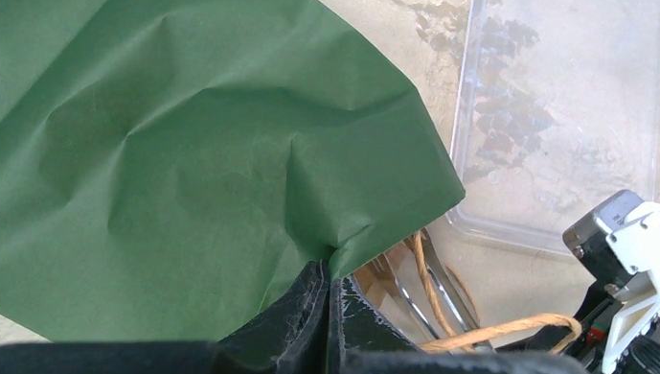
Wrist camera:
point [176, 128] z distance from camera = 269 millimetres
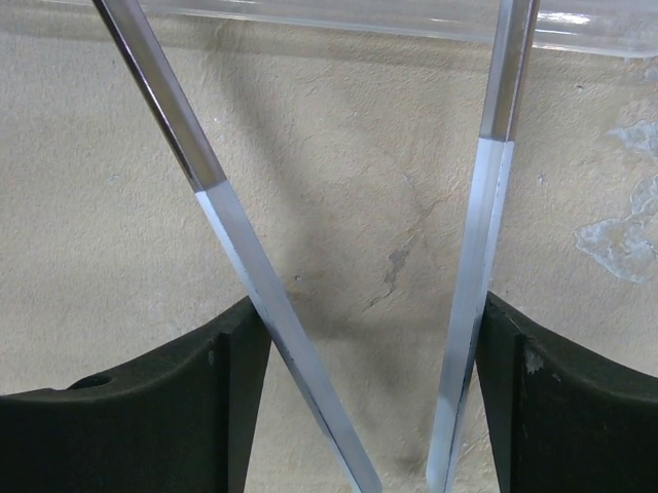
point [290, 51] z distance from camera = 144 millimetres
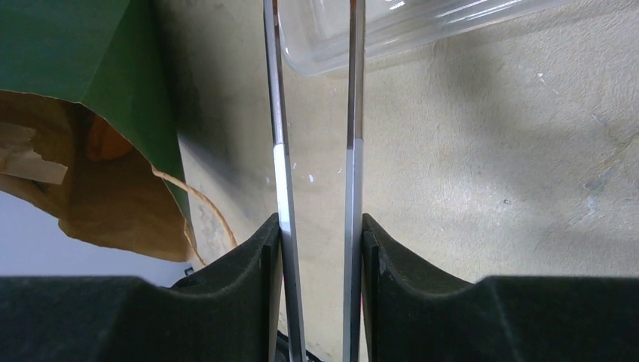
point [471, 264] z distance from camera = 189 millimetres
